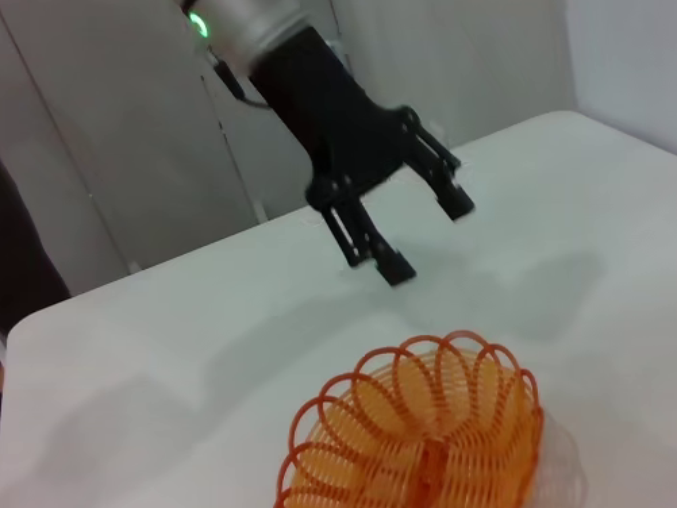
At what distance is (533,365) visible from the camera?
541mm

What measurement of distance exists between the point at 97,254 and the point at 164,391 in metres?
1.569

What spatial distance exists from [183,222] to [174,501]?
167.1 cm

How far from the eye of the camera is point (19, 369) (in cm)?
70.2

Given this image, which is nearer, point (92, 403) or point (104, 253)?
point (92, 403)

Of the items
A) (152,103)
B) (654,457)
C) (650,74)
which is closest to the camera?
(654,457)

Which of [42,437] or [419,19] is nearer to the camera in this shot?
[42,437]

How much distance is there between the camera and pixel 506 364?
1.795 ft

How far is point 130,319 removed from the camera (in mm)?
728

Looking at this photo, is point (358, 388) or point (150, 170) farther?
point (150, 170)

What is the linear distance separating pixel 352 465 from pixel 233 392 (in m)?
0.148

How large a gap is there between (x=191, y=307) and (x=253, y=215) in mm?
1495

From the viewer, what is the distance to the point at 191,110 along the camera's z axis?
6.597 feet

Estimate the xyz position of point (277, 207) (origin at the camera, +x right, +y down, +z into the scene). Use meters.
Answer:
(-0.165, -0.127, 2.226)

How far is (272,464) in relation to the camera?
523 mm

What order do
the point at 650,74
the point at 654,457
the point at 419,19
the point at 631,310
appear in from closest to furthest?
the point at 654,457
the point at 631,310
the point at 650,74
the point at 419,19

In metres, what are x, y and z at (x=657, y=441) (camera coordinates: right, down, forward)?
(0.181, 0.106, 0.461)

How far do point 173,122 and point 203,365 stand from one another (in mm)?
1462

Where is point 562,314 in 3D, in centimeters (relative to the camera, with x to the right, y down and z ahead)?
(16.1, 4.3, 58.1)

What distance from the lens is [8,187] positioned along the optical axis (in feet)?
4.147

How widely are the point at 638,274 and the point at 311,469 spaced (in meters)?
0.291

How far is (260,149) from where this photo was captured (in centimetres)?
212.8

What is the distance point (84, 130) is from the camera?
6.416 ft
